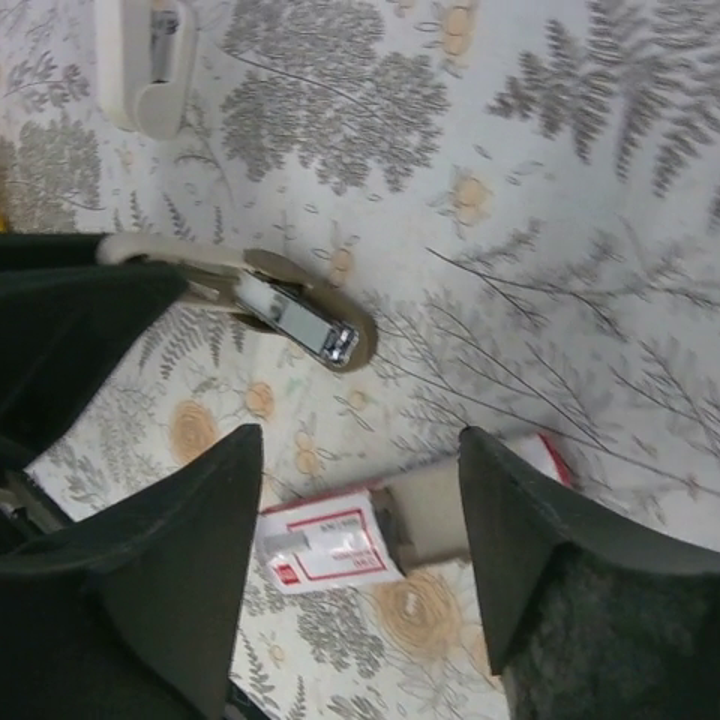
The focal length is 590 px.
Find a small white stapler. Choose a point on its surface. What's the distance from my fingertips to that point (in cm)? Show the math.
Where the fingertips would meet: at (359, 440), depth ≈ 14.9 cm
Small white stapler: at (144, 36), depth ≈ 26.6 cm
Ahead = object depth - fingertip depth = 26.6 - 14.9 = 11.7 cm
Right of the fingertips ≈ -9.9 cm
Down from the fingertips ≈ -17.0 cm
Distance = √(ahead² + right² + down²) = √(11.7² + (-9.9)² + (-17.0)²) = 22.9 cm
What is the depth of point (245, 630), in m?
0.30
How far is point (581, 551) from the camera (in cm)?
7.1
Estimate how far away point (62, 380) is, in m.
0.20
